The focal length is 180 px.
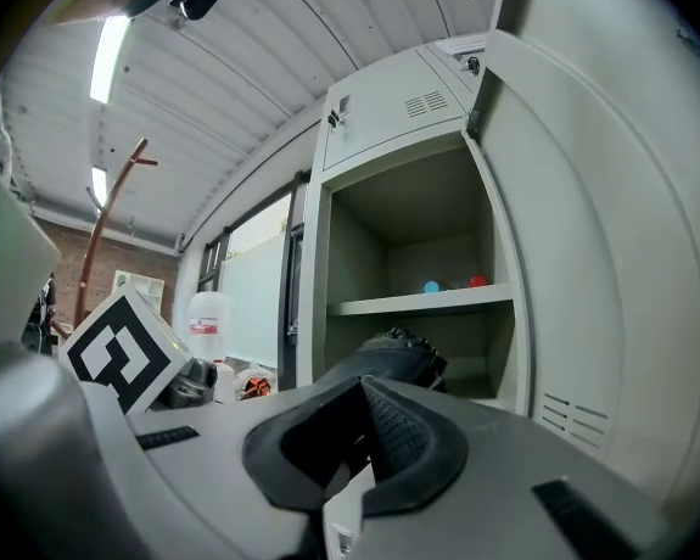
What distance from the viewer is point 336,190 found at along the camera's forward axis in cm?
32.1

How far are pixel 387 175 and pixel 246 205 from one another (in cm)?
245.1

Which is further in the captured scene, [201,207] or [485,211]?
[201,207]

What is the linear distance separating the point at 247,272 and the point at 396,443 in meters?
2.15

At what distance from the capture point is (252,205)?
84.65 inches

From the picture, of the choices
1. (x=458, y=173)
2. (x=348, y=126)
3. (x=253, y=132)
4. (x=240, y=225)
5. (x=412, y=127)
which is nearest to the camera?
(x=412, y=127)

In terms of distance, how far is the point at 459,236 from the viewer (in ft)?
1.73

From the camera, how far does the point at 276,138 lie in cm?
138.6

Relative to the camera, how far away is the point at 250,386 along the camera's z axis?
115.9 cm

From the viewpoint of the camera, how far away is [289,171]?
1.69m

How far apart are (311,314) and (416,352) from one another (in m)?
0.16

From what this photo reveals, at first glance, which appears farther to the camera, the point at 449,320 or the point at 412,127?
the point at 449,320

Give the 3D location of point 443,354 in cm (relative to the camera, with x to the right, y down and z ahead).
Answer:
(28.6, 22.9, 49.7)

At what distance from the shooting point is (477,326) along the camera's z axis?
0.46 m

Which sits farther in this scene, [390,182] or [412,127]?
[390,182]

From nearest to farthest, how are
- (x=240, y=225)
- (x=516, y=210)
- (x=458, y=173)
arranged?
(x=516, y=210) < (x=458, y=173) < (x=240, y=225)

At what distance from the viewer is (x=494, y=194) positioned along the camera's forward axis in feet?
0.50

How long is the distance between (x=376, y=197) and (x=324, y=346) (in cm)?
30.2

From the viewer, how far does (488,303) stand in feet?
0.65

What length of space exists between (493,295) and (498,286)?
0.01 m

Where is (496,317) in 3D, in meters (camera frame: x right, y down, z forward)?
(0.299, 0.075, 0.309)

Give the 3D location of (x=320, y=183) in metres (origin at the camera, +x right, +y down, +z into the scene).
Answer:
(-0.054, -0.176, 0.314)

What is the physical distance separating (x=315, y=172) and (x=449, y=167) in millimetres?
244
